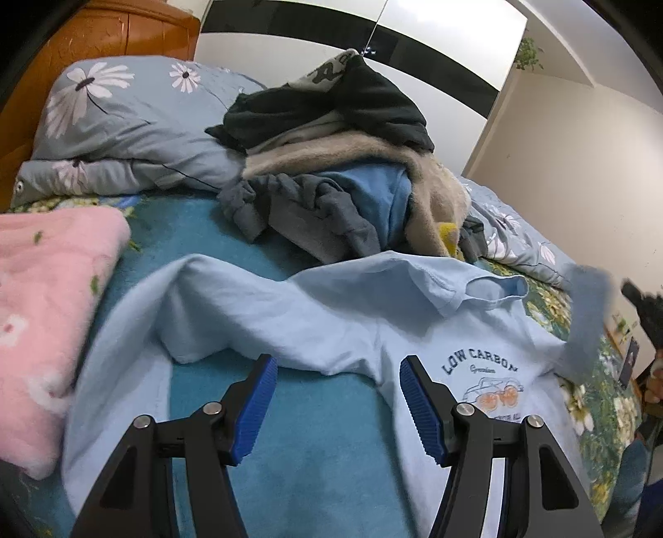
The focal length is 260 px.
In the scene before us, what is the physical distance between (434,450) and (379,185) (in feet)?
0.96

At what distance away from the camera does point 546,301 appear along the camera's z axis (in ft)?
1.58

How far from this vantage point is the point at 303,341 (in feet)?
0.62

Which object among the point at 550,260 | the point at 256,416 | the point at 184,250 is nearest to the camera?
the point at 256,416

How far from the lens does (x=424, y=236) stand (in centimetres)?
29.4

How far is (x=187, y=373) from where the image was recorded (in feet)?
0.54

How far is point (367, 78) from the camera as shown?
273mm

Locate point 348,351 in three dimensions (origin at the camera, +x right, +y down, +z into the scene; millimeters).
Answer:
(11, 52, 213)

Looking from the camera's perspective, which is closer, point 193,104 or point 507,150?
point 193,104

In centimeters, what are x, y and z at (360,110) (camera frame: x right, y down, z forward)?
(3.6, -25.8, 29.8)

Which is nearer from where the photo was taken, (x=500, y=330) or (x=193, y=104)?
(x=500, y=330)

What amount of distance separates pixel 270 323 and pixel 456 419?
0.14 m

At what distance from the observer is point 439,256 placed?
281 mm

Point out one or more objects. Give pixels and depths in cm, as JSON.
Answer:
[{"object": "pale blue cotton sweatshirt", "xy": [314, 314], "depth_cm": 21.9}, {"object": "teal floral bedspread", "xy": [323, 446], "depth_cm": 15.7}]

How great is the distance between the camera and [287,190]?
0.27 metres

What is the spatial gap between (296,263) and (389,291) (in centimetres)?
11.8

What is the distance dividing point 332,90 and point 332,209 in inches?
8.86

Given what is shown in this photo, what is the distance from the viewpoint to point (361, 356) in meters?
0.21
